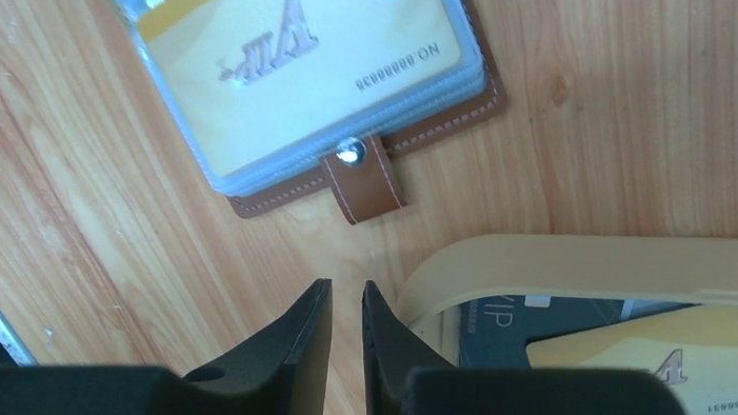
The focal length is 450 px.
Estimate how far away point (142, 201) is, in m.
0.179
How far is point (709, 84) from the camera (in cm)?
13.3
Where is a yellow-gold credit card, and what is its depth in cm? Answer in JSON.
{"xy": [721, 352], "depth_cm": 15.8}
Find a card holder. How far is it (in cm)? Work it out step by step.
Position in the image: (299, 65)
Opposite edges: (165, 101), (503, 101)
Span in the image = 503 - 165 = 338 px
Actual span ≈ 10.7 cm
Depth = focal length * actual span / span in the image = 450 * 10.7 / 338 = 14.2 cm
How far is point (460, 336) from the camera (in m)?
0.174
